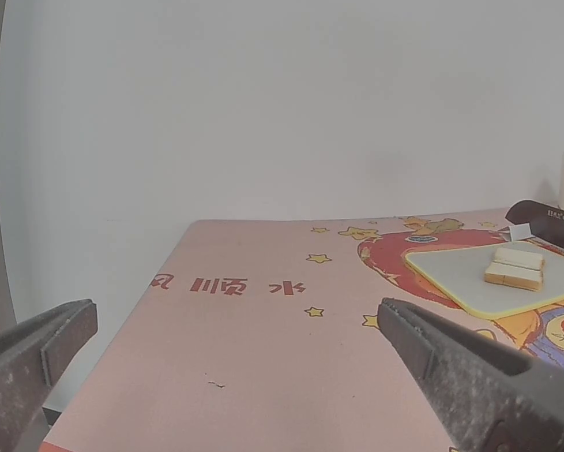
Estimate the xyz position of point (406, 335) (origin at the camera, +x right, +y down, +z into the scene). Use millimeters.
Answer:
(39, 35, 94)

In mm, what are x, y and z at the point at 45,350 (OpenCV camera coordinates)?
(-60, 37, 65)

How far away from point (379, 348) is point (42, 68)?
33.47 inches

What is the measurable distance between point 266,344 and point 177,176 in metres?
0.480

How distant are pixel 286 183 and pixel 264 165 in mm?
64

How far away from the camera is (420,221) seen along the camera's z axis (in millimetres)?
673

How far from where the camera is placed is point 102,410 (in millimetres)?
170

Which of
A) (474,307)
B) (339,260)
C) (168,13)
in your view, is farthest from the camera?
(168,13)

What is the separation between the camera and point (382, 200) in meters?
0.722

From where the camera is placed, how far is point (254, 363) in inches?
9.54

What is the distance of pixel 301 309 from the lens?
329 millimetres

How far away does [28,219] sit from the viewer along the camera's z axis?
1.989 feet

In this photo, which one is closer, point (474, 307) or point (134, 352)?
point (134, 352)

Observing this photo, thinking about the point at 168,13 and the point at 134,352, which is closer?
the point at 134,352

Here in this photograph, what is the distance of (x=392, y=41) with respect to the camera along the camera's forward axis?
2.082 feet

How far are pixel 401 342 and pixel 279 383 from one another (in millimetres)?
153

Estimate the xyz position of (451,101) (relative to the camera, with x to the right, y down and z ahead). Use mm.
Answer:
(448, -294, 694)

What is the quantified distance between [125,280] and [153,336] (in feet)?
1.613

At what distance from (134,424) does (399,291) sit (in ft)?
0.999

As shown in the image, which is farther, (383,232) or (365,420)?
(383,232)

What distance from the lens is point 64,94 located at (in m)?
0.546

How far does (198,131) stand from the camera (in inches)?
24.46

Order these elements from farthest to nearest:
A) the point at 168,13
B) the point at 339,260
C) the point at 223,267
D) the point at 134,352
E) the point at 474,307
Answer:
1. the point at 168,13
2. the point at 339,260
3. the point at 223,267
4. the point at 474,307
5. the point at 134,352
